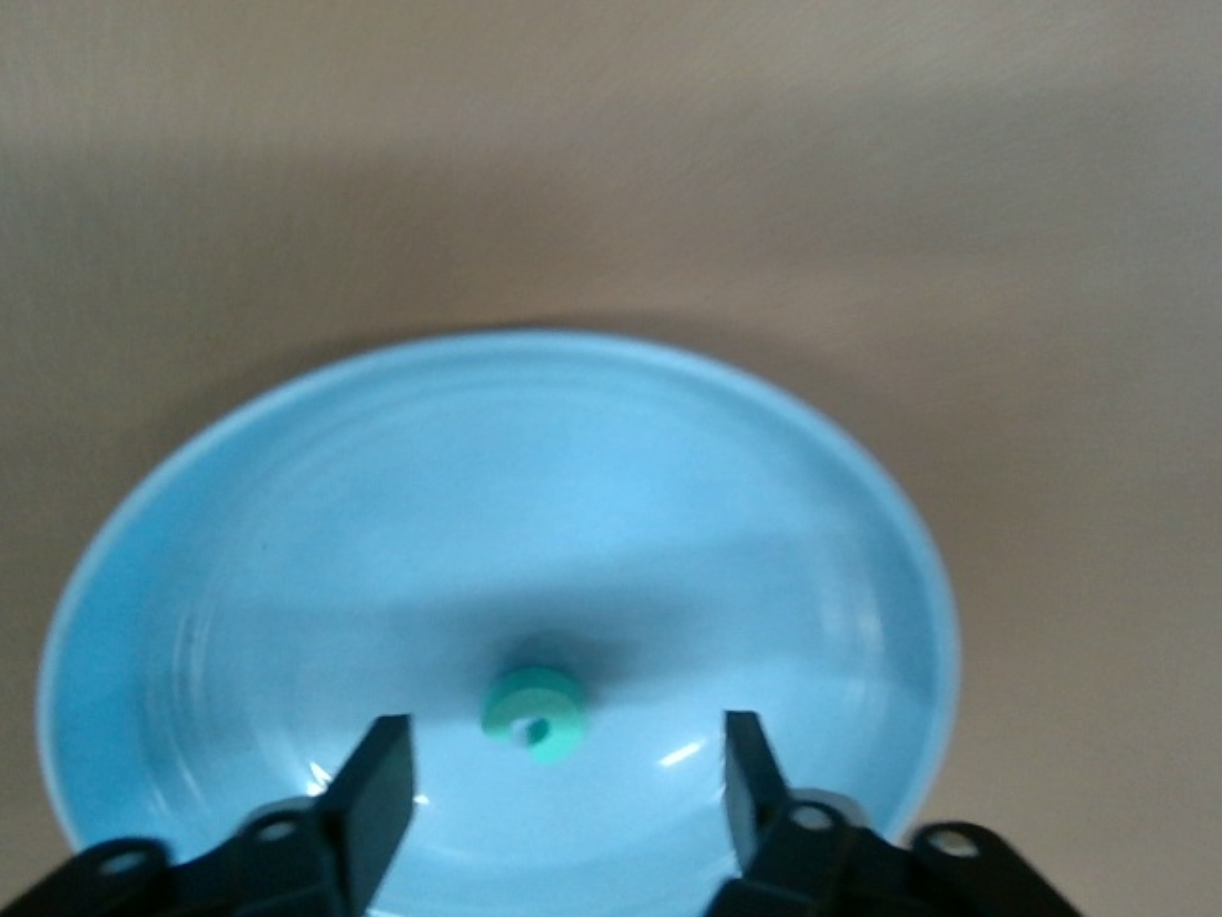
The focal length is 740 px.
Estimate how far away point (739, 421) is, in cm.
16.0
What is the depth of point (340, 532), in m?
0.16
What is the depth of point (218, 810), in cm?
18.1
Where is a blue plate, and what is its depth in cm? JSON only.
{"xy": [823, 497], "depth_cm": 17.2}
